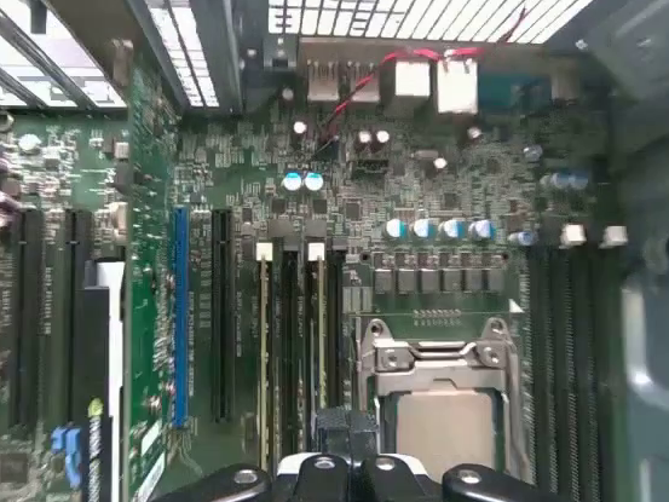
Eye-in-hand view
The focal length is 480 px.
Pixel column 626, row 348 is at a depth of nine inches.
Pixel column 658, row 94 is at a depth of seven inches.
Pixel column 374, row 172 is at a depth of eight inches.
